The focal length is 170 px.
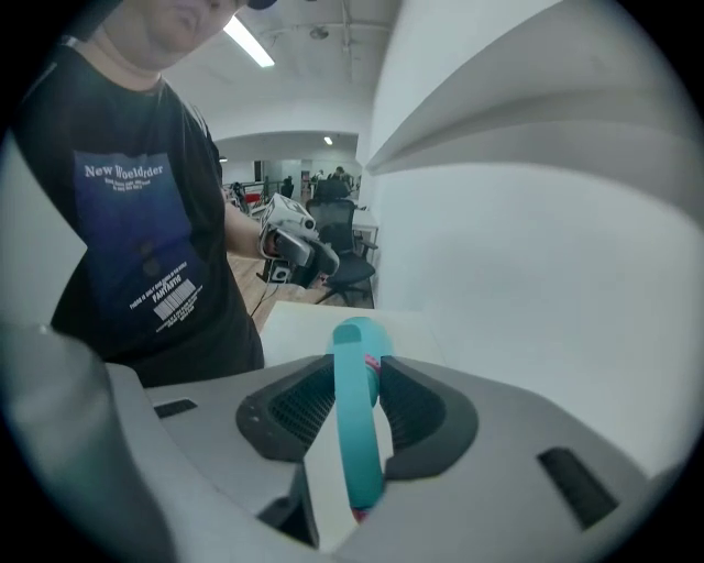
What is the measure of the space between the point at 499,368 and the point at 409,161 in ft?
3.62

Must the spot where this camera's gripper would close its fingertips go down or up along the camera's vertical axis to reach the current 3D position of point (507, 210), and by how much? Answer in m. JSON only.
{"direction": "up", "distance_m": 0.199}

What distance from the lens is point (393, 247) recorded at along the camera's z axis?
119.1 cm

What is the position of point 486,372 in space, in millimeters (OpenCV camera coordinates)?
(293, 218, 295)

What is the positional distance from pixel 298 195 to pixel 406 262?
191.71 inches

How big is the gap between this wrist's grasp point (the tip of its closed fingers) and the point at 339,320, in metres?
0.48

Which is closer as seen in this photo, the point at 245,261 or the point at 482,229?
the point at 482,229

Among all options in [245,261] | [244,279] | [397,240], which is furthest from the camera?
[245,261]

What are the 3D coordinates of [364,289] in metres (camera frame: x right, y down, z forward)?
(0.068, 0.144, 1.876)

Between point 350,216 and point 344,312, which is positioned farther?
point 350,216

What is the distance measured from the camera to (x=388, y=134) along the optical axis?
74.8 cm

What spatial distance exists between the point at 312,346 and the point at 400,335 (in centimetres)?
29.1

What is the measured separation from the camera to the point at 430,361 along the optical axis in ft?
1.52

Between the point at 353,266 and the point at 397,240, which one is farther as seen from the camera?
the point at 353,266

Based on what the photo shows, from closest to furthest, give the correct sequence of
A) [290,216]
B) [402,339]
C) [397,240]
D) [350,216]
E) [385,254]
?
[290,216] → [402,339] → [397,240] → [385,254] → [350,216]

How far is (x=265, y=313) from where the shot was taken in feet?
4.99

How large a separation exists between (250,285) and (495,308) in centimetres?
218.5

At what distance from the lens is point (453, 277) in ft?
1.57

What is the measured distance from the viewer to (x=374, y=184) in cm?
232.8

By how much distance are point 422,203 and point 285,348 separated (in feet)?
2.66

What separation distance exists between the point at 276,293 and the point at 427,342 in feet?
5.69

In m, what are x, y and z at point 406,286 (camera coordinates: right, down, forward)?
(0.260, 0.051, 0.885)

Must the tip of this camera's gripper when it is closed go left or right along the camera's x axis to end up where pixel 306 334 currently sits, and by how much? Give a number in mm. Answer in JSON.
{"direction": "left", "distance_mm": 158}

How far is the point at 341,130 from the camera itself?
7.585 feet

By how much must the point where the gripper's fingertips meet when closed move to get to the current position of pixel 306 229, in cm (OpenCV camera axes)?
(-9.0, -14.2, 18.9)

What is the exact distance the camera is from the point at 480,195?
1.191ft

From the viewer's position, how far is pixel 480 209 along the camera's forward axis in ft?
1.21
